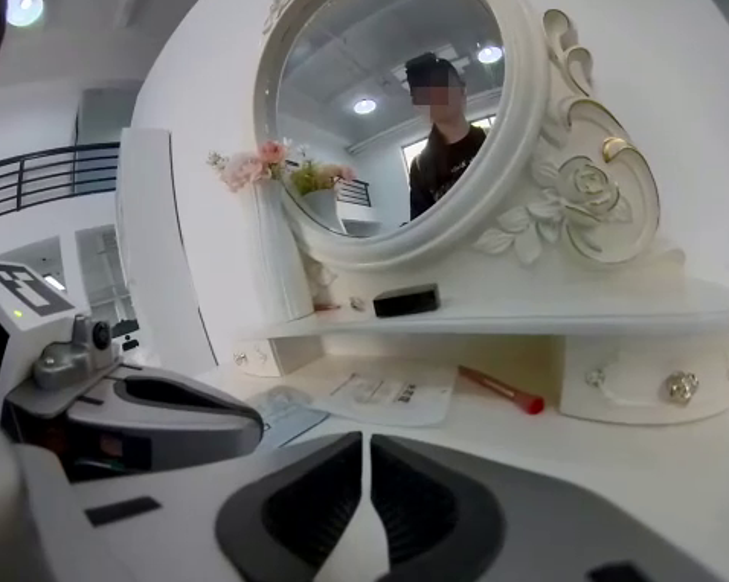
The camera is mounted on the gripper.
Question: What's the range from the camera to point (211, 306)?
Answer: about 82.3 cm

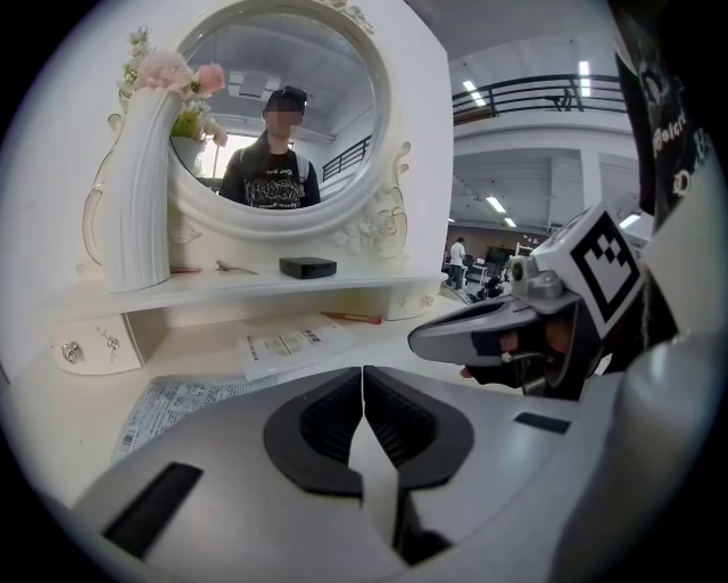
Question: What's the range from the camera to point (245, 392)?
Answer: about 13.2 cm

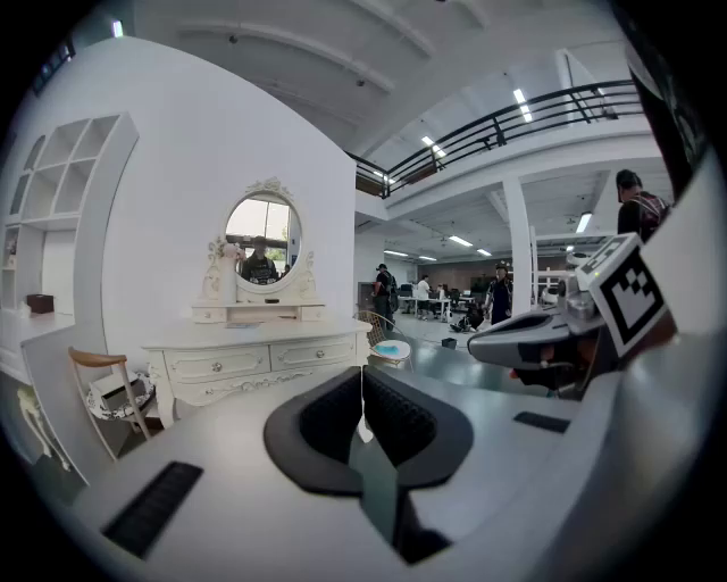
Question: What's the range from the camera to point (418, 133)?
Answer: about 266.5 cm

